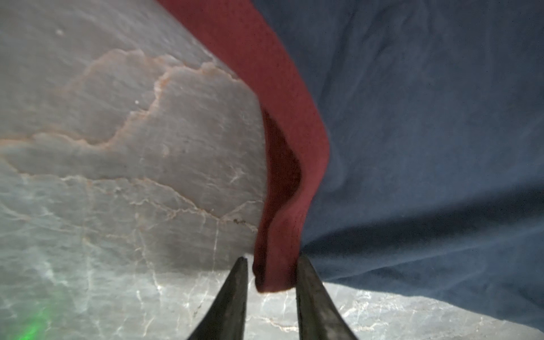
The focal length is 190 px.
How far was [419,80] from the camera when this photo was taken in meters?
0.080

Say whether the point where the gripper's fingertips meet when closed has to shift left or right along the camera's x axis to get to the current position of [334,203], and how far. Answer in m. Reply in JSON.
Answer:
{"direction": "right", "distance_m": 0.032}

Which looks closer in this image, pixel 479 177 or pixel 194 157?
pixel 194 157

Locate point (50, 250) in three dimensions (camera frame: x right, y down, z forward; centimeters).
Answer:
(-9.2, 3.4, 7.9)

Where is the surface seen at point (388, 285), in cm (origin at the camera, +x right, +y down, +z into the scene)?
(7.7, 7.5, 12.4)

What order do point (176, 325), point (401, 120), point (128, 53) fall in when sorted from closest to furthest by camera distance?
1. point (128, 53)
2. point (401, 120)
3. point (176, 325)

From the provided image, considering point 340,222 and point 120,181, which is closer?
point 120,181

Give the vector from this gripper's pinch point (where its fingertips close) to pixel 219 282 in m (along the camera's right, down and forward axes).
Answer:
(-0.026, 0.008, 0.006)

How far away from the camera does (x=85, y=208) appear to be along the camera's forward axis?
0.076 metres

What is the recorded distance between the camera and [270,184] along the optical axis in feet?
0.276

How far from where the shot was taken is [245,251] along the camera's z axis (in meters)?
0.097

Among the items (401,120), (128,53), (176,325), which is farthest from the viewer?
(176,325)

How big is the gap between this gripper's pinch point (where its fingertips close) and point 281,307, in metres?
0.039

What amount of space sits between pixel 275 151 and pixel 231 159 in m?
0.019

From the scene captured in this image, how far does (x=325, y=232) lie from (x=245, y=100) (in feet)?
0.241

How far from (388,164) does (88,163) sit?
125 millimetres

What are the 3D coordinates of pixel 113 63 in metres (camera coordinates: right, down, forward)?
(-0.053, -0.031, 0.063)

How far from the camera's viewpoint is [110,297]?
0.300ft

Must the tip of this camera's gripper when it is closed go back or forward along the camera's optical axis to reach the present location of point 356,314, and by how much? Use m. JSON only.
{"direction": "forward", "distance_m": 0.039}

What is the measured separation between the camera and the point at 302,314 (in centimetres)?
7.4

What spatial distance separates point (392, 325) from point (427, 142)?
142 millimetres

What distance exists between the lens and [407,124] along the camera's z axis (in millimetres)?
85

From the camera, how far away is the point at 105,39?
61 millimetres

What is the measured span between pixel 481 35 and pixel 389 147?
5.4 centimetres

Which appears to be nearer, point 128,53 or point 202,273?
point 128,53

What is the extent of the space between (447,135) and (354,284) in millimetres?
94

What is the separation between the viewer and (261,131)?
7.9 cm
